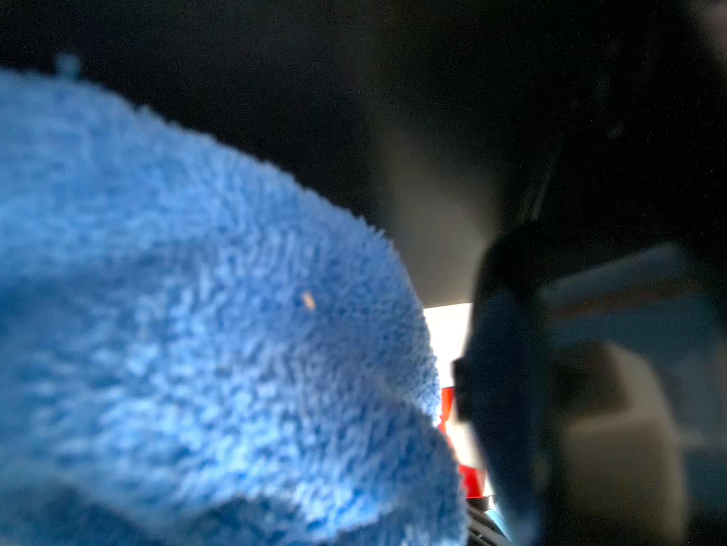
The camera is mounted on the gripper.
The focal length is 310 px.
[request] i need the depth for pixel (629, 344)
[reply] 0.048 m.
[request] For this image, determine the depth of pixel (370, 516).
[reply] 0.063 m.
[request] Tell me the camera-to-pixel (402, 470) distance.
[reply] 0.052 m.
